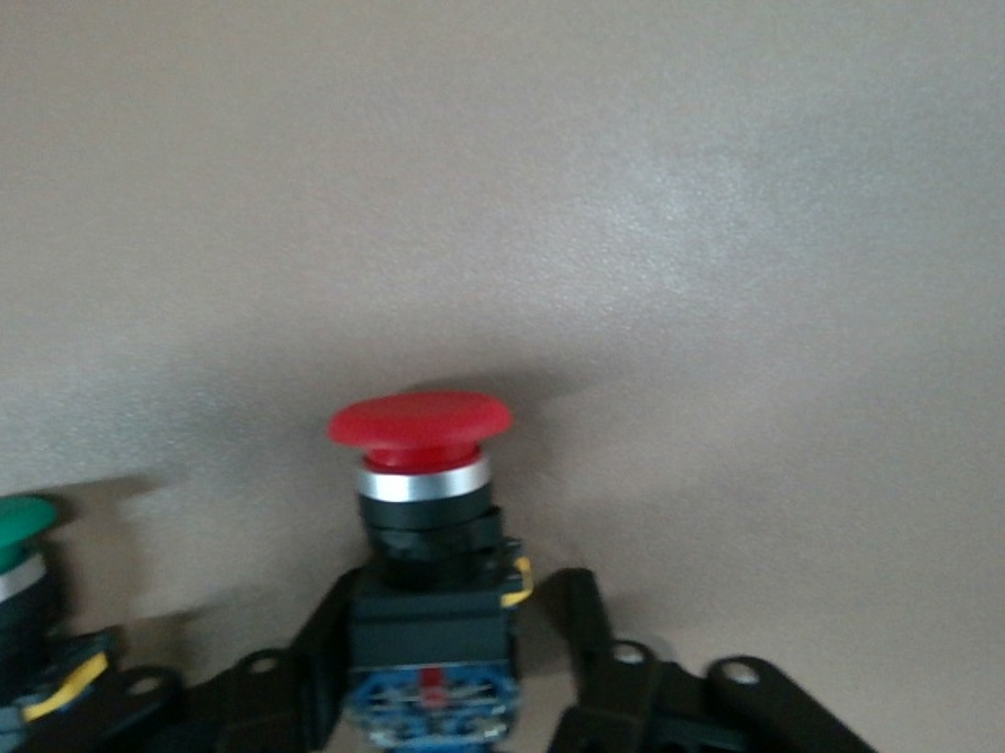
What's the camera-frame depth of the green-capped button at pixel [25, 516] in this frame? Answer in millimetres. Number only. 142
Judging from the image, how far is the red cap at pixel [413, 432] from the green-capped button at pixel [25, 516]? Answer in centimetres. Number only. 9.7
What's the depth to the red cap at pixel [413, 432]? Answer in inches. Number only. 5.0
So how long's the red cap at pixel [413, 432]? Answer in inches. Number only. 1.5
